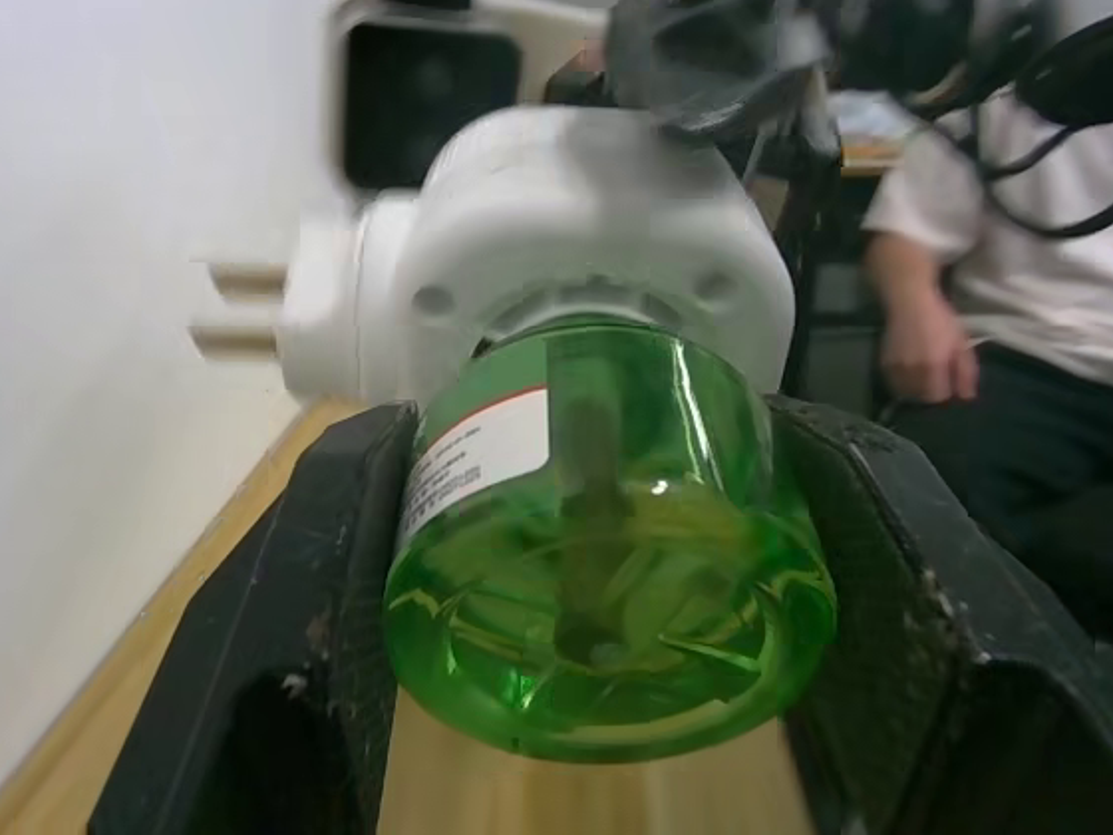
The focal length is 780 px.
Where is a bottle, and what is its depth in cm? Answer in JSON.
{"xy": [603, 539], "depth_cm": 6.7}
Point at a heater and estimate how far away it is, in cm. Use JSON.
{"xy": [563, 261], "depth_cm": 9.7}
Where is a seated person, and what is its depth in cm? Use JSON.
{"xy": [1000, 338], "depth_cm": 89.8}
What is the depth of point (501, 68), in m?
0.170
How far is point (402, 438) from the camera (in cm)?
8.4
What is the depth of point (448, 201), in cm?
9.9
